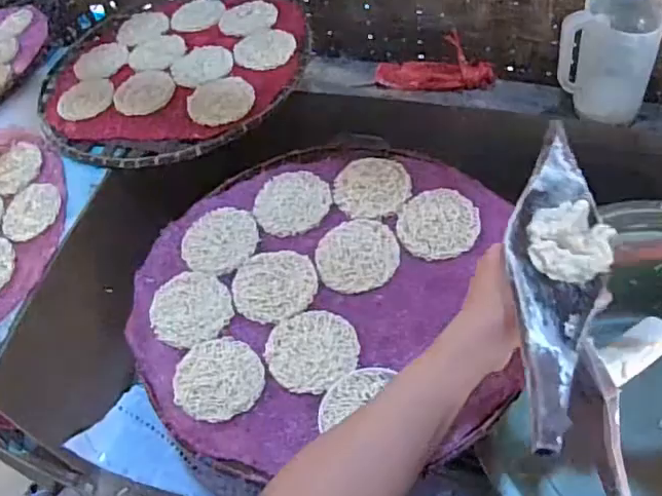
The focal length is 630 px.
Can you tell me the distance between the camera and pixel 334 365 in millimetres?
534

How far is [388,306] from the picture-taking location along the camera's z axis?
57.2 cm

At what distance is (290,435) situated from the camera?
19.94 inches

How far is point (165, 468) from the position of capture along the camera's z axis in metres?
0.718

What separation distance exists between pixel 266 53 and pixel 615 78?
0.464 m

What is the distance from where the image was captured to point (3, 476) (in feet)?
4.581

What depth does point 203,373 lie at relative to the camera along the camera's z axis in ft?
1.783

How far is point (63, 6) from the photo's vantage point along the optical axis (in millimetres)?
1012

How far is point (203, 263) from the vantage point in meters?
0.624

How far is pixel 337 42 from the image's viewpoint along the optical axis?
995 millimetres

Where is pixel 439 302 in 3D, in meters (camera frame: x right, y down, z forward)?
(0.098, 0.050, 0.568)

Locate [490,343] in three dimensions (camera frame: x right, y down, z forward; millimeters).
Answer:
(100, 63, 394)

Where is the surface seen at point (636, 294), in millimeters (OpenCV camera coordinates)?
(362, 62, 694)
